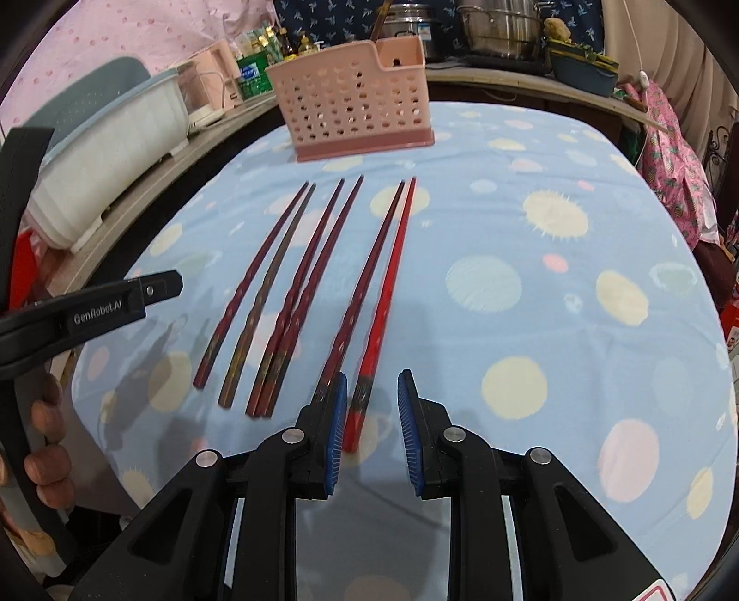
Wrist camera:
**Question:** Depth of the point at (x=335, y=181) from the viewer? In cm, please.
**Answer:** About 28cm.

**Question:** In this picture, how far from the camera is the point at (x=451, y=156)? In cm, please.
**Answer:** The point at (x=451, y=156) sits about 27cm away.

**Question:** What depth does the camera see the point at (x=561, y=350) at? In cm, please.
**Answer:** Somewhere near 13cm.

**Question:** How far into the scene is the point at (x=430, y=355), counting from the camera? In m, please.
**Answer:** About 0.15m.

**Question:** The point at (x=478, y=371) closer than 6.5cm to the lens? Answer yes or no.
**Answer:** no

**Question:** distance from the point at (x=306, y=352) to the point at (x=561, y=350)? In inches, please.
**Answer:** Approximately 6in.

